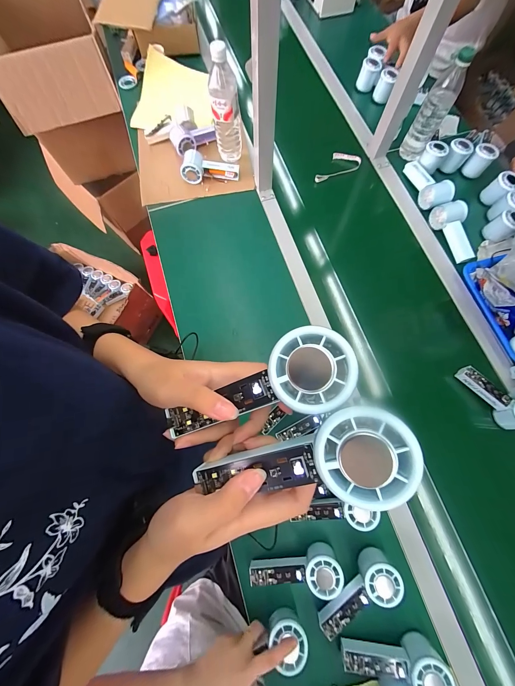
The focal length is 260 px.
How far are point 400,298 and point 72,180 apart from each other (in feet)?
4.78

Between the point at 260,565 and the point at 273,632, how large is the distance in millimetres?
80

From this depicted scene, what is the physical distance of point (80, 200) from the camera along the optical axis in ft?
3.76

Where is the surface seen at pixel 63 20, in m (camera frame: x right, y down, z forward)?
(-0.611, -1.014, 0.803)

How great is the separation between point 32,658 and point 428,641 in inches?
22.04

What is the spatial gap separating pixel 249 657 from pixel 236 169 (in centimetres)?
97.0

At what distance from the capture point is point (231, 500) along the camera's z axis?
160 mm

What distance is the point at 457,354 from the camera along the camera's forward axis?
693 mm

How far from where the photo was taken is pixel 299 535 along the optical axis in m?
0.50

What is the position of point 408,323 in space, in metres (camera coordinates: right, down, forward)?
(0.599, -0.076, 1.015)

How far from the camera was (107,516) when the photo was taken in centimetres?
21.0

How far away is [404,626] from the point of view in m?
0.43

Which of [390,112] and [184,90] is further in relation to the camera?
[184,90]

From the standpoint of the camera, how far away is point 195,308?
710mm

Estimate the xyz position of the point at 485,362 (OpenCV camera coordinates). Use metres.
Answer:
(0.547, 0.047, 0.611)

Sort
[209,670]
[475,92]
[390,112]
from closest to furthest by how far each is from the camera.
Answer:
[209,670] → [390,112] → [475,92]

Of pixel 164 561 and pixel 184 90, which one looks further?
pixel 184 90

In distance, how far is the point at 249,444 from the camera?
0.21 metres

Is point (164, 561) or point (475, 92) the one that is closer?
point (164, 561)

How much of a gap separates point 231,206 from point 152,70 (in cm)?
53.7

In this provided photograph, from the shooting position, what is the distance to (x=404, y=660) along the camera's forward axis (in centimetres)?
38.9

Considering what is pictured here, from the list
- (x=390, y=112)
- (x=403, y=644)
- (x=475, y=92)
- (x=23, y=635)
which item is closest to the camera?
(x=23, y=635)

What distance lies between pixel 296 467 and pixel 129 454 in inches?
6.41
